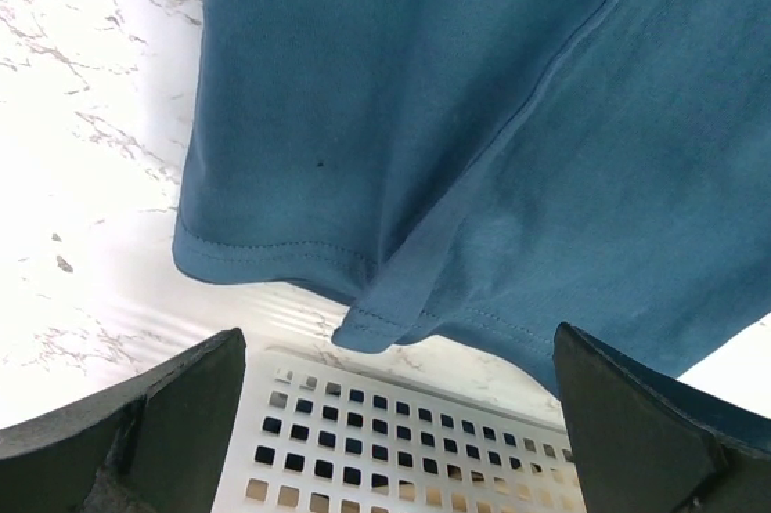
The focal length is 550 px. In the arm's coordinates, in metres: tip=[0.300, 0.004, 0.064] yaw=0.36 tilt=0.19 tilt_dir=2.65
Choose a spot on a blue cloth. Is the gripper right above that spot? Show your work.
Blue cloth: pixel (479, 140)
Spot straight below the gripper: (409, 267)
Offset right in the picture ≈ 0.018 m
Offset up in the picture ≈ 0.037 m
Picture right, in the arm's axes = (cos(yaw), sin(yaw)) = (cos(0.36), sin(0.36)) = (0.936, 0.352)
Picture up, in the arm's axes = (-sin(yaw), cos(yaw)) = (-0.352, 0.936)
Move = offset right × picture right + offset up × picture up = 0.018 × (0.936, 0.352) + 0.037 × (-0.352, 0.936) = (0.004, 0.041) m
Target = tip + move = (0.300, 0.004) + (0.004, 0.041) = (0.304, 0.045) m
Distance to move = √(0.004² + 0.041²) = 0.041 m
Lined up (within 0.02 m)? 0.041 ≥ 0.02, so no
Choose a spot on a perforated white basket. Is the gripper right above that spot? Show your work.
Perforated white basket: pixel (368, 488)
Spot straight below the gripper: (409, 267)
Offset right in the picture ≈ -0.009 m
Offset up in the picture ≈ -0.070 m
Picture right, in the arm's axes = (cos(yaw), sin(yaw)) = (cos(0.36), sin(0.36)) = (0.936, 0.352)
Picture up, in the arm's axes = (-sin(yaw), cos(yaw)) = (-0.352, 0.936)
Move = offset right × picture right + offset up × picture up = -0.009 × (0.936, 0.352) + (-0.070) × (-0.352, 0.936) = (0.016, -0.069) m
Target = tip + move = (0.300, 0.004) + (0.016, -0.069) = (0.316, -0.065) m
Distance to move = √(0.016² + (-0.069)²) = 0.071 m
Lined up (within 0.02 m)? 0.071 ≥ 0.02, so no
